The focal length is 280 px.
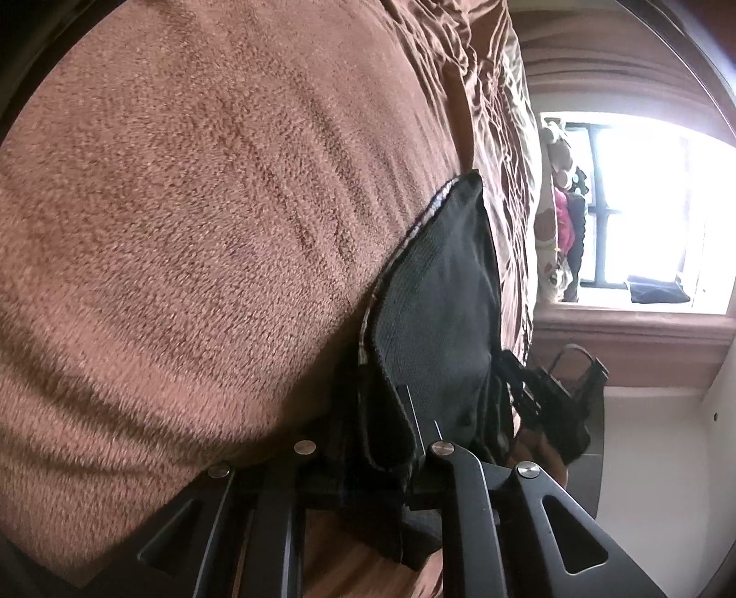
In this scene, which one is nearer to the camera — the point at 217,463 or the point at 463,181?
the point at 217,463

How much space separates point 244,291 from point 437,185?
192 mm

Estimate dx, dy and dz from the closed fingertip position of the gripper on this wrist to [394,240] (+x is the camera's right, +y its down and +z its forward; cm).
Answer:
(1.4, -7.8, 2.3)

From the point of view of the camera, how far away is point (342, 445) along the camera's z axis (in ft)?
0.270

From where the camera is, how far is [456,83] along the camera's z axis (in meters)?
0.258

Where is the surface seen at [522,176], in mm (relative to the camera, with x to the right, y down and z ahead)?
(480, -441, 711)

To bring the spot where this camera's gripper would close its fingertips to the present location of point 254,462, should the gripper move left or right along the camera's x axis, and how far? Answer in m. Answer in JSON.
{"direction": "left", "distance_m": 0.038}

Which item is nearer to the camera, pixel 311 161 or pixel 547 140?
pixel 311 161

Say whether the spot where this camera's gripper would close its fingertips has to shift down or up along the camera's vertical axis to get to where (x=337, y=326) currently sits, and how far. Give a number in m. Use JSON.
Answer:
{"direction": "up", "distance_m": 0.031}

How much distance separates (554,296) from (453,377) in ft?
5.821

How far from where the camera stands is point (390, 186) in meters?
0.148

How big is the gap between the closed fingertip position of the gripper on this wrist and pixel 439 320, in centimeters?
8.1

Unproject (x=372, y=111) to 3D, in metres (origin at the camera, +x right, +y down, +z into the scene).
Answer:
(0.002, -0.117, 0.129)

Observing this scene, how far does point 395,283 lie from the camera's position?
5.59 inches

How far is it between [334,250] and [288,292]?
0.097 ft

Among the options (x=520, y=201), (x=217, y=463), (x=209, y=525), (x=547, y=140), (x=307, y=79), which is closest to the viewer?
(x=209, y=525)

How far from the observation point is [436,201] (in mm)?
198

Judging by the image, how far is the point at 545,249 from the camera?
144.1 centimetres

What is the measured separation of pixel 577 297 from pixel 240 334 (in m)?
2.170

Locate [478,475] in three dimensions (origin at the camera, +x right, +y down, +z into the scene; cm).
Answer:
(2.9, 4.2, 6.2)

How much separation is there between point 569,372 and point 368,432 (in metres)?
2.186

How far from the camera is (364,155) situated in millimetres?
125

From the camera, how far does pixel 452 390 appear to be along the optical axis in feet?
0.696

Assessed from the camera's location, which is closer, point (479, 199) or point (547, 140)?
point (479, 199)

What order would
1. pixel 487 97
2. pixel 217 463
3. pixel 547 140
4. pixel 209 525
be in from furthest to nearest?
pixel 547 140, pixel 487 97, pixel 217 463, pixel 209 525

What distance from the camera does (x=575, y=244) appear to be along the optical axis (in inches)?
58.08

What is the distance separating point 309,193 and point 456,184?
7.70 inches
